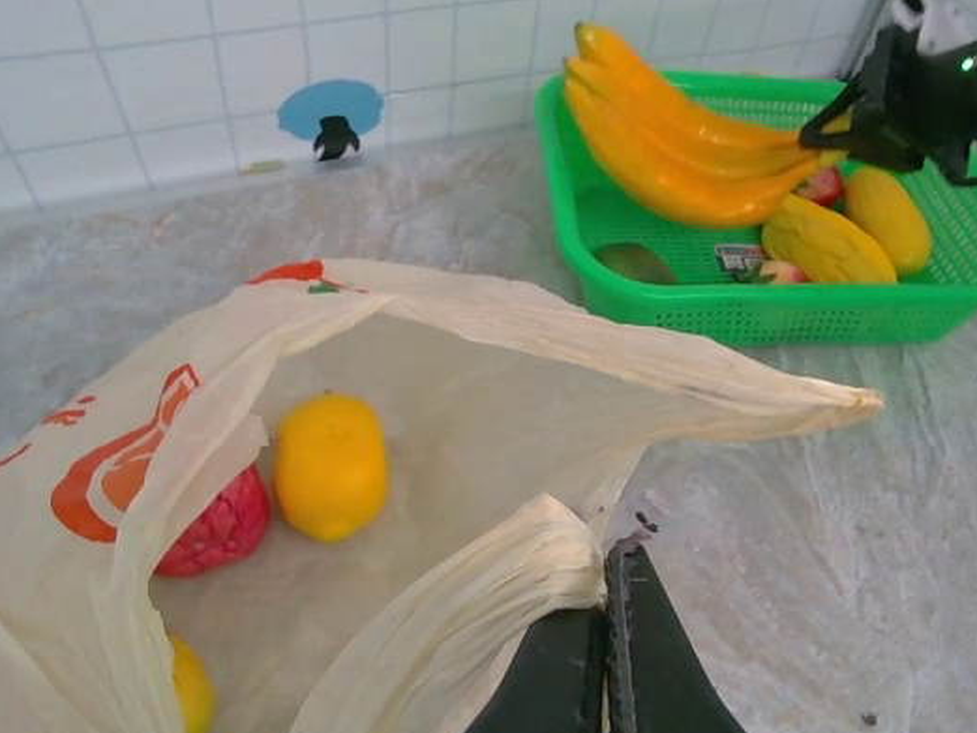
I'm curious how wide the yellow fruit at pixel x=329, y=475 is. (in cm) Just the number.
6
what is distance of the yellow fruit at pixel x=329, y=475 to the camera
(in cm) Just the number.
39
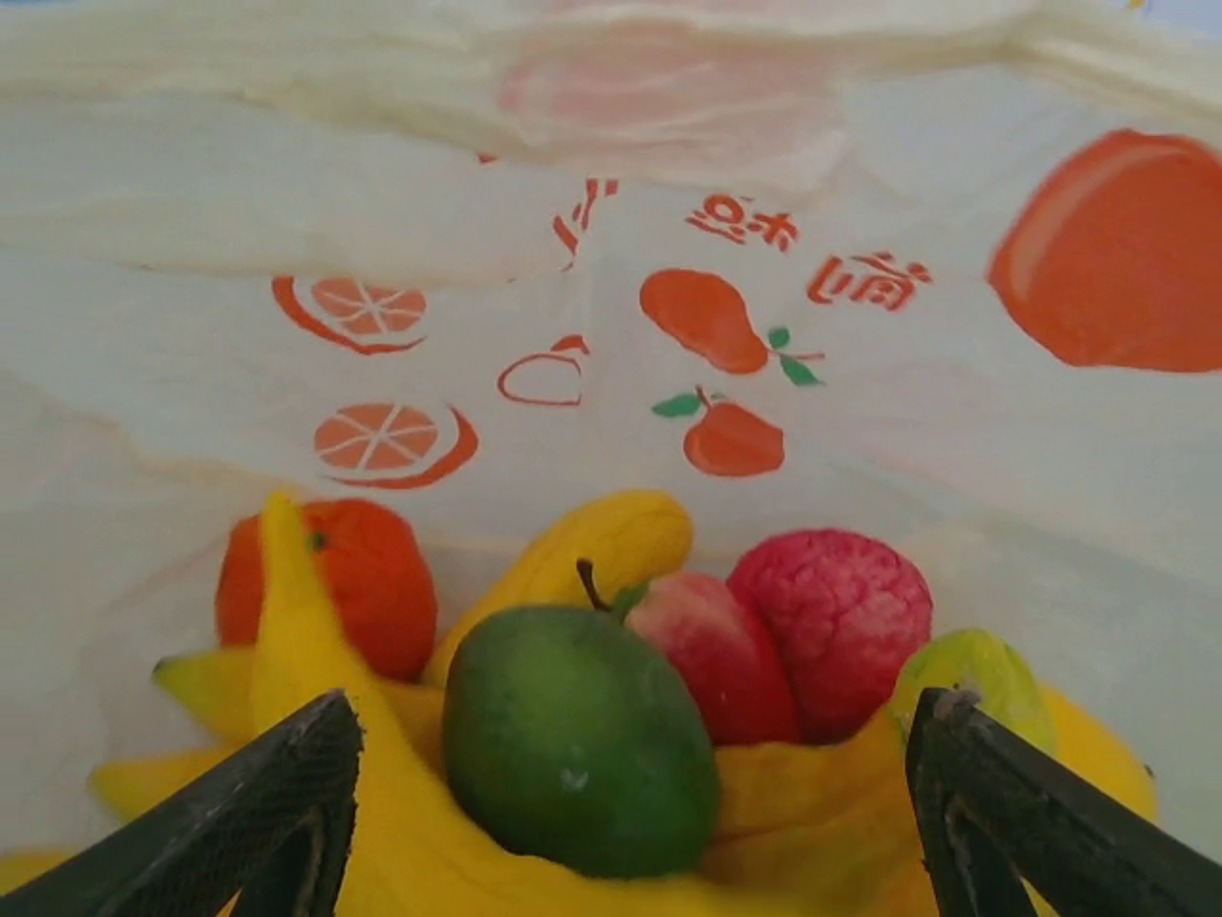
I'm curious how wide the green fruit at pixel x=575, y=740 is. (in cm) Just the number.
6
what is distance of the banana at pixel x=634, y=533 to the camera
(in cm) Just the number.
27
